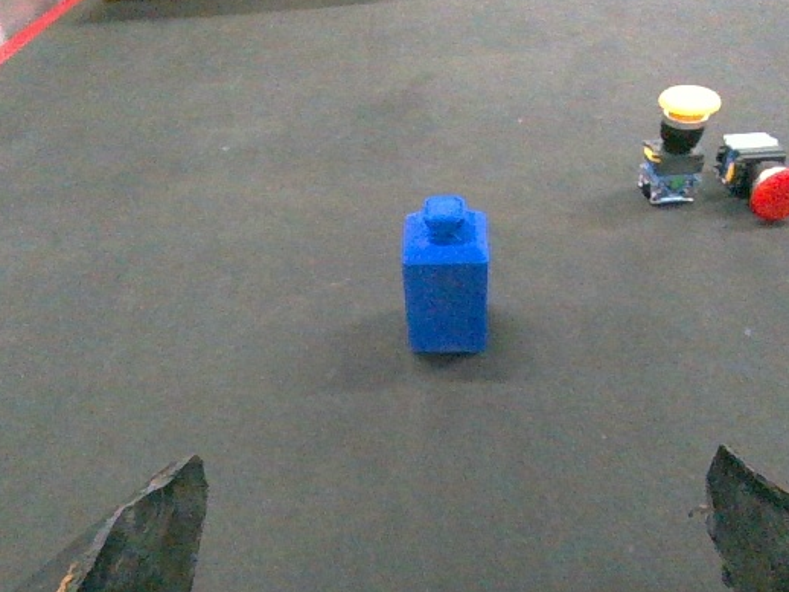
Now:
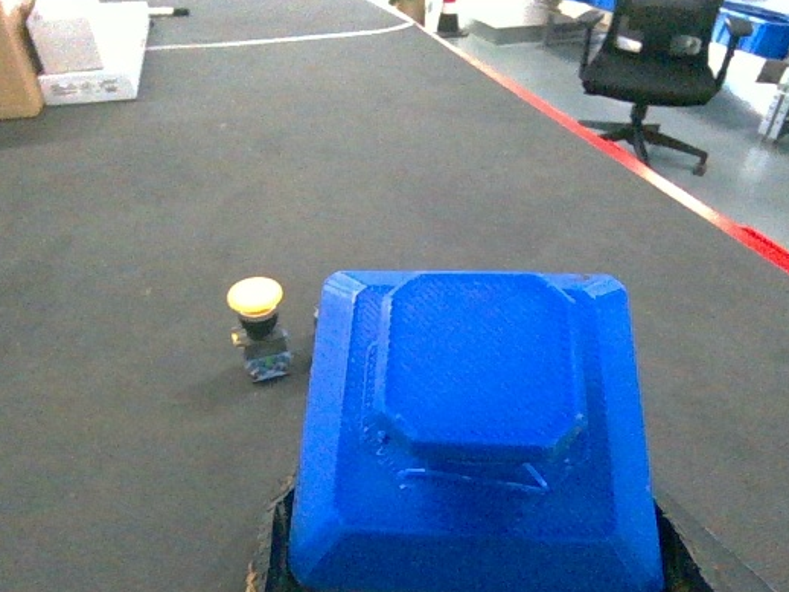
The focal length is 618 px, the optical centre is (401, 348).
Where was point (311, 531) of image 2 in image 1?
moved
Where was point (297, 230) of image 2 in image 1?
[663, 81]
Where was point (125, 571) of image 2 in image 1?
[558, 338]
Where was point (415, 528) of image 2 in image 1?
moved
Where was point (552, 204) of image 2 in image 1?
out of view
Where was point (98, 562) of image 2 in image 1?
[529, 326]
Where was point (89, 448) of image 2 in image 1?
[497, 237]
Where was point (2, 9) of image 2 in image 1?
out of view
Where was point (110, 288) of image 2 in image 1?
[481, 116]
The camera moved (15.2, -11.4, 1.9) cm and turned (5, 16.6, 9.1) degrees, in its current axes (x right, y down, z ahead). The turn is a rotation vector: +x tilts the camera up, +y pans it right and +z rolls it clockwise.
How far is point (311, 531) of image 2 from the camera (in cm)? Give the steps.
Same point in image 1: it moved, so can't triangulate
Depth by eye ~ 7.3 cm
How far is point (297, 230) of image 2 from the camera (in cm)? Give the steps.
Same point in image 1: (663, 81)
Lens distortion: small
Corrected for the turn = (663, 81) rotated by (-5, -16.6, -9.1) degrees = (430, 137)
Shift in x = 430 - 297 = 133 px
Pixels from centre = 430 - 401 = 29 px
Depth = (focal length * move right - pixels from centre * move ahead) / shift = (618 * 15.2 - 29 * 1.9) / 133 = (9393.6 - 55.1) / 133 = 9338.5 / 133 = 70.2 cm
